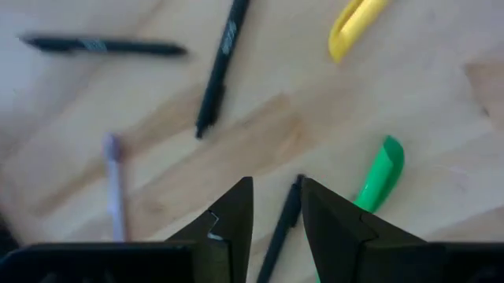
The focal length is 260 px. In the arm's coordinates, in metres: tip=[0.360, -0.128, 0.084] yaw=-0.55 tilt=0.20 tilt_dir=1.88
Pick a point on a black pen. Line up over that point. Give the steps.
Black pen: pixel (281, 228)
Where the gripper would land: (285, 141)
Gap right in the picture ≈ -0.001 m
Gap up in the picture ≈ -0.073 m
Picture right, in the arm's axes = (cos(yaw), sin(yaw)) = (cos(-0.55), sin(-0.55)) = (0.853, -0.523)
Picture up, in the arm's axes = (-sin(yaw), cos(yaw)) = (0.523, 0.853)
Move = gap right × picture right + gap up × picture up = -0.001 × (0.853, -0.523) + (-0.073) × (0.523, 0.853) = (-0.039, -0.062) m
Goal = tip + move = (0.360, -0.128) + (-0.039, -0.062) = (0.321, -0.190) m
Length of the move = √((-0.039)² + (-0.062)²) = 0.073 m
Lined up to begin with (within 0.02 m)? 0.073 ≥ 0.02, so no
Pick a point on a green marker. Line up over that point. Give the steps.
Green marker: pixel (380, 173)
Where the gripper would land: (285, 141)
Gap right in the picture ≈ 0.069 m
Gap up in the picture ≈ -0.019 m
Picture right, in the arm's axes = (cos(yaw), sin(yaw)) = (cos(-0.55), sin(-0.55)) = (0.853, -0.523)
Picture up, in the arm's axes = (-sin(yaw), cos(yaw)) = (0.523, 0.853)
Move = gap right × picture right + gap up × picture up = 0.069 × (0.853, -0.523) + (-0.019) × (0.523, 0.853) = (0.049, -0.052) m
Goal = tip + move = (0.360, -0.128) + (0.049, -0.052) = (0.409, -0.180) m
Length of the move = √(0.049² + (-0.052)²) = 0.071 m
Lined up to begin with (within 0.02 m)? 0.071 ≥ 0.02, so no
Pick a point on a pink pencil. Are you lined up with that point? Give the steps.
Pink pencil: pixel (116, 180)
Where the gripper would land: (285, 141)
Gap right in the picture ≈ -0.160 m
Gap up in the picture ≈ -0.044 m
Picture right, in the arm's axes = (cos(yaw), sin(yaw)) = (cos(-0.55), sin(-0.55)) = (0.853, -0.523)
Picture up, in the arm's axes = (-sin(yaw), cos(yaw)) = (0.523, 0.853)
Move = gap right × picture right + gap up × picture up = -0.160 × (0.853, -0.523) + (-0.044) × (0.523, 0.853) = (-0.159, 0.046) m
Goal = tip + move = (0.360, -0.128) + (-0.159, 0.046) = (0.201, -0.082) m
Length of the move = √((-0.159)² + 0.046²) = 0.166 m
Lined up (within 0.02 m)? 0.166 ≥ 0.02, so no
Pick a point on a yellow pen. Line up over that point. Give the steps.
Yellow pen: pixel (355, 22)
Where the gripper would land: (285, 141)
Gap right in the picture ≈ 0.045 m
Gap up in the picture ≈ 0.084 m
Picture right, in the arm's axes = (cos(yaw), sin(yaw)) = (cos(-0.55), sin(-0.55)) = (0.853, -0.523)
Picture up, in the arm's axes = (-sin(yaw), cos(yaw)) = (0.523, 0.853)
Move = gap right × picture right + gap up × picture up = 0.045 × (0.853, -0.523) + 0.084 × (0.523, 0.853) = (0.082, 0.048) m
Goal = tip + move = (0.360, -0.128) + (0.082, 0.048) = (0.442, -0.080) m
Length of the move = √(0.082² + 0.048²) = 0.095 m
Lined up to begin with (within 0.02 m)? 0.095 ≥ 0.02, so no
